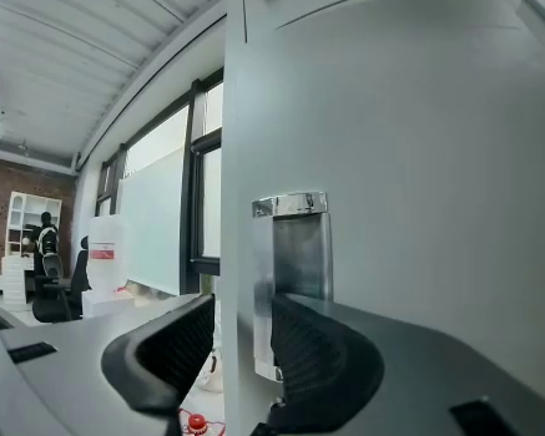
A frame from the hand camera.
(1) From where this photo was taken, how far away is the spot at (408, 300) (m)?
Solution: 0.085 metres.
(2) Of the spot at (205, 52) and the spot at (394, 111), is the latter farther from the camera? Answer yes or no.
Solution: No.
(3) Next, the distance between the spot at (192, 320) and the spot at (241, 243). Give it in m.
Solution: 0.066 metres.
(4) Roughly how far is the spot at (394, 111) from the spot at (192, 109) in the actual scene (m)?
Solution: 1.620 metres.
